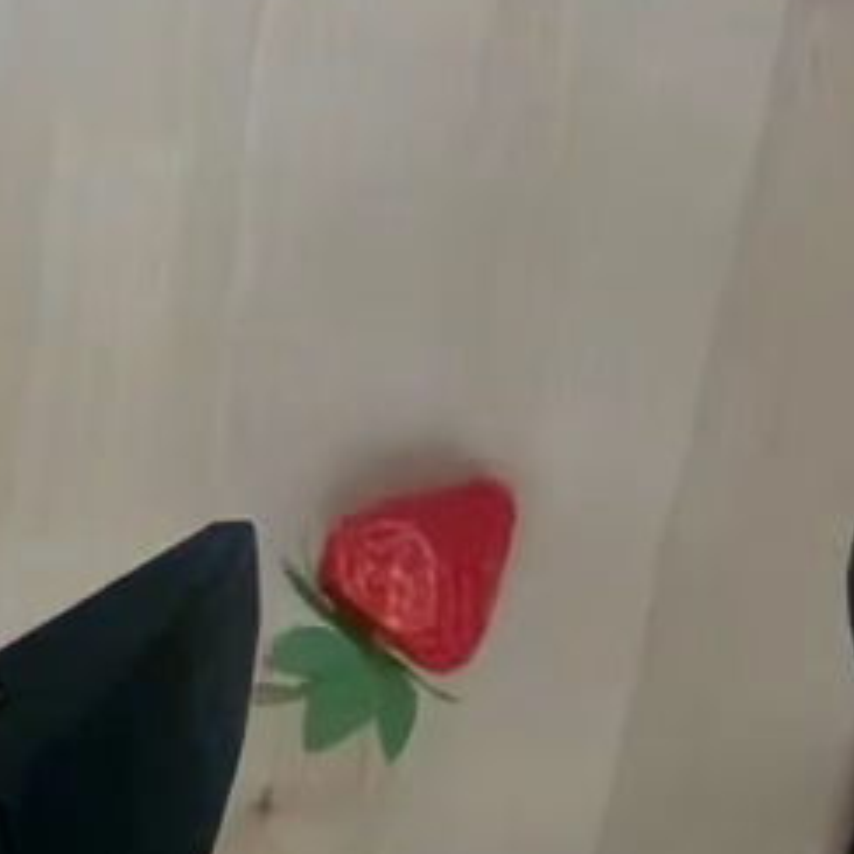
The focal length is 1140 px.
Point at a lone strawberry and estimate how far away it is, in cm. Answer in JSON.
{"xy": [421, 572], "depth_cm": 19.0}
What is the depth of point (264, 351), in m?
0.206
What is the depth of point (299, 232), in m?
0.201
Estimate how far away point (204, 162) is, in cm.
19.9
